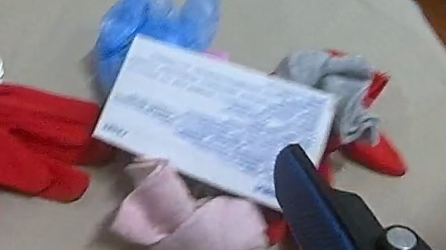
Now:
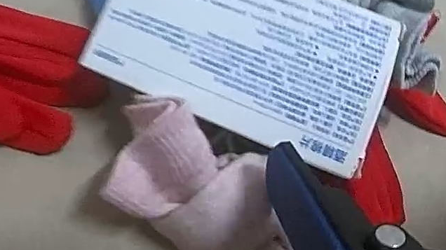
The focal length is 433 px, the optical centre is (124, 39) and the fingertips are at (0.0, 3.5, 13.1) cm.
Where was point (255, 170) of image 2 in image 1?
[222, 208]
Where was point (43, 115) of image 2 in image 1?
[65, 172]
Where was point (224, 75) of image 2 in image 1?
[199, 140]
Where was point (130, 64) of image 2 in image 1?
[130, 134]
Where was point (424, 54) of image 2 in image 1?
[362, 115]
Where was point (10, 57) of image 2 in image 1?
[38, 128]
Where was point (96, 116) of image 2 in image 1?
[106, 173]
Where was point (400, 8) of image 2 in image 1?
[342, 79]
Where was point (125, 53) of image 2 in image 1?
[126, 127]
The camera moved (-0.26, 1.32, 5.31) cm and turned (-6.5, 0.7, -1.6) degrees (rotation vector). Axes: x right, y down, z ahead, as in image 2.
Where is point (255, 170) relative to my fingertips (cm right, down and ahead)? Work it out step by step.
Same point in image 1: (222, 208)
Lens distortion: large, but it mostly cancels out here
Corrected for the turn = (222, 208) rotated by (6.5, -0.7, 1.6) degrees = (209, 156)
Shift in x = 209 − 255 = -46 px
Pixels from centre = 209 − 124 = 85 px
Depth = (focal length × move right − pixels from centre × move ahead) / shift = (433 × (-0.26) − 85 × 5.31) / (-46) = (-112.58 − 451.35) / (-46) = -563.93 / (-46) = 12.3 cm
Right of the camera ≈ 4.0 cm
Down from the camera ≈ 4.0 cm
From the fingertips = (right, down, depth) − fingertips = (4.0, 4.0, 12.3) − (0.0, 3.5, 13.1) = (4.0, 0.5, -0.8) cm
If I closed now, would that point be between the fingertips? maybe
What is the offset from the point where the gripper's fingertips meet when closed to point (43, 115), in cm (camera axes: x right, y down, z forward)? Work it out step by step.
Same point in image 1: (65, 172)
Lens distortion: small
Corrected for the turn = (65, 172) rotated by (6.5, -0.7, 1.6) degrees = (58, 118)
Shift in x = 58 − 43 = 15 px
Pixels from centre = 58 − 124 = -66 px
Depth = (focal length × move right − pixels from centre × move ahead) / shift = (433 × (-0.26) − (-66) × 5.31) / 15 = (-112.58 − (-350.46)) / 15 = 237.88 / 15 = 15.9 cm
Right of the camera = (x − centre x) × depth / focal length = (43 − 124) × 15.9 / 433 = -3.0 cm
Down from the camera = (y − centre y) × depth / focal length = (115 − 39) × 15.9 / 433 = 2.8 cm
From the fingertips = (right, down, depth) − fingertips = (-3.0, 2.8, 15.9) − (0.0, 3.5, 13.1) = (-3.0, -0.7, 2.8) cm
If I closed now, would that point be between the fingertips? no
